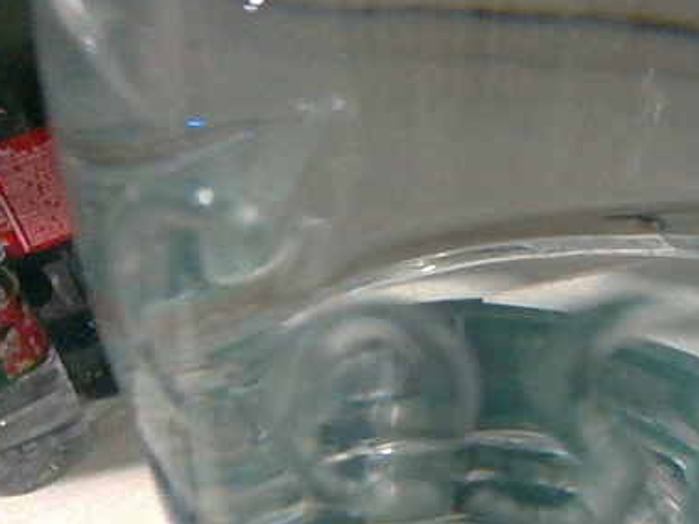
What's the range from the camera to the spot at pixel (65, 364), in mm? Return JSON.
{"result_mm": 434}
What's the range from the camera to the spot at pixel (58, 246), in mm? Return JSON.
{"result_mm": 411}
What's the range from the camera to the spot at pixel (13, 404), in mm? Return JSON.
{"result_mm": 373}
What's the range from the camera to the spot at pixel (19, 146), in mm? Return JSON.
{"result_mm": 390}
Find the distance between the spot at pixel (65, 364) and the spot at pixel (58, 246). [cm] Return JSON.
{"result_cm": 7.0}
